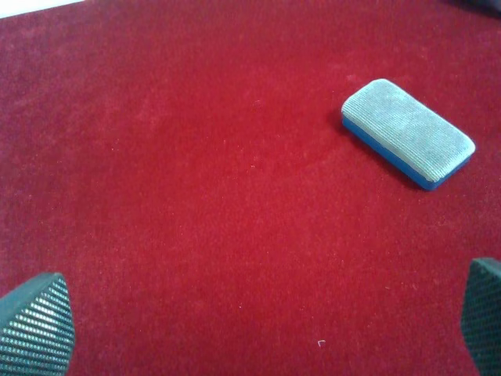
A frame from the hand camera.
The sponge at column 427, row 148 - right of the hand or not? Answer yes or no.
Yes.
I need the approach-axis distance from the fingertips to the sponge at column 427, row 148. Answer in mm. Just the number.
277
